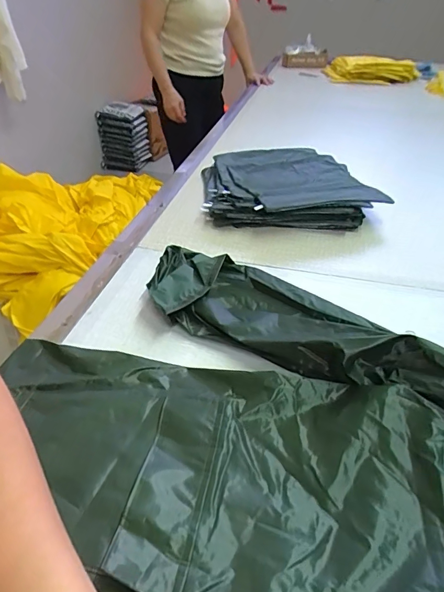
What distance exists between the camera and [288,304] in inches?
23.29

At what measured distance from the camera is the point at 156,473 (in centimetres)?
38.8

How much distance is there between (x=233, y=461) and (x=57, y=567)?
8.08 inches

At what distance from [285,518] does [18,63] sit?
2082 mm

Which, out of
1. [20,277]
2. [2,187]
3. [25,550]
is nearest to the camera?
[25,550]

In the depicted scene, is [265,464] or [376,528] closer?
[376,528]

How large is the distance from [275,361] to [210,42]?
1519 mm

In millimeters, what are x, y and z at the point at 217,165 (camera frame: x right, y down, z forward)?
(-12, -309, 979)

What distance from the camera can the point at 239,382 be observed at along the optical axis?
18.86 inches

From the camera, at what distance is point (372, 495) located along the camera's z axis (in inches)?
14.56

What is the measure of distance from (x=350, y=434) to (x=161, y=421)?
196 mm

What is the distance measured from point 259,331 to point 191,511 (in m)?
0.228

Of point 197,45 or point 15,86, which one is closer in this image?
point 197,45

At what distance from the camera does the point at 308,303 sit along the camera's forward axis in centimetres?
58.0

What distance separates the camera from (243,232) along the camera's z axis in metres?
0.787

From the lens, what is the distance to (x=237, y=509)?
372mm

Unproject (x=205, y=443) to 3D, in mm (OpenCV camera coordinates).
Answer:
(-17, 152, 424)

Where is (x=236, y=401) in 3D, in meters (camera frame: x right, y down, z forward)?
(0.016, 0.117, 0.460)

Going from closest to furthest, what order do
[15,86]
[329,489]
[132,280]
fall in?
[329,489]
[132,280]
[15,86]

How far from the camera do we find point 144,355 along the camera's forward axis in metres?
0.514

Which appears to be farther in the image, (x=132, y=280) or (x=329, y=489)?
(x=132, y=280)

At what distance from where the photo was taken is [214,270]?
60.8cm

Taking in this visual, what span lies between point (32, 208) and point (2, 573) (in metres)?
1.259
